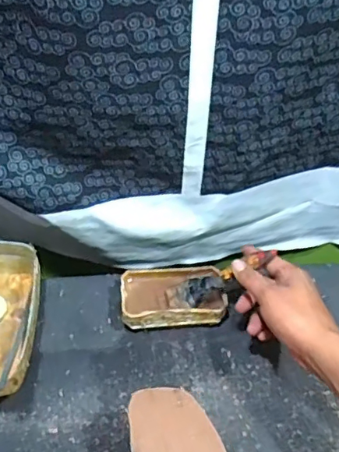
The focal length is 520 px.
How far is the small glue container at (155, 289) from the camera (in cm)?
64.1
